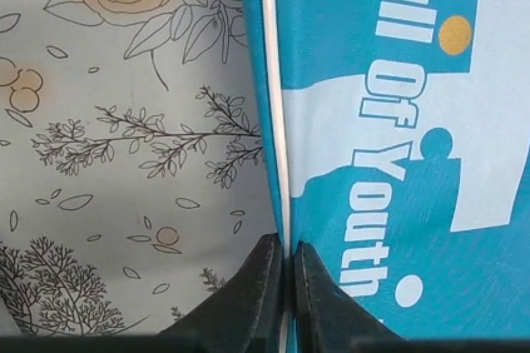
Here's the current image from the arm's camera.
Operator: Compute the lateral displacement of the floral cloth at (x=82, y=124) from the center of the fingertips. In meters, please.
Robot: 0.065 m to the left
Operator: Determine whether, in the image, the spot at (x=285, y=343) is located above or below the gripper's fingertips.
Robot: below
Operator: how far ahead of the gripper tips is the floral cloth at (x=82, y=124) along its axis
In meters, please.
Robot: about 0.033 m
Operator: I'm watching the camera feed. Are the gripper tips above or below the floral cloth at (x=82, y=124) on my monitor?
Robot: below
